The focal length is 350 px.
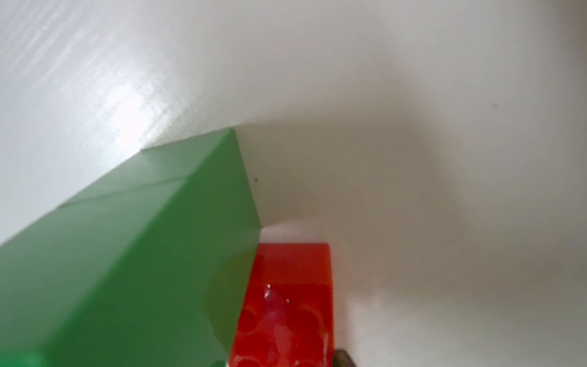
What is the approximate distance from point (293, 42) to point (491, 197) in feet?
0.221

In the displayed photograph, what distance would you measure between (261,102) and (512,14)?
0.062 meters

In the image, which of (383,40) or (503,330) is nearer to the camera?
(383,40)

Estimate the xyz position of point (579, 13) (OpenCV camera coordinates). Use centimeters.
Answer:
(6.4, -3.6, 8.8)

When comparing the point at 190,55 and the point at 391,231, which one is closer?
the point at 190,55

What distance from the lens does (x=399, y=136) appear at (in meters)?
0.097

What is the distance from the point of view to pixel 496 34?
0.089 meters

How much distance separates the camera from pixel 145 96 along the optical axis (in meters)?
0.091

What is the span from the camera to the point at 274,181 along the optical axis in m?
0.102

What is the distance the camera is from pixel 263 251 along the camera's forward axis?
10.6 centimetres

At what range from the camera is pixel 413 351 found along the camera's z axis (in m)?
0.124

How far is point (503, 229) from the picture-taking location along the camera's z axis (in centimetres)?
10.8

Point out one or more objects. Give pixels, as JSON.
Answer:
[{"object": "tall green brick", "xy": [69, 302]}]

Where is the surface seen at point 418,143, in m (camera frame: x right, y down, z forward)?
(0.033, -0.010, 0.098)

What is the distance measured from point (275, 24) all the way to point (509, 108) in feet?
0.204

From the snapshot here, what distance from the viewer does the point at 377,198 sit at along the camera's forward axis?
10.4 cm

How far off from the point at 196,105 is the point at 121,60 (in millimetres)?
23

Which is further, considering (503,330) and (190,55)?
(503,330)
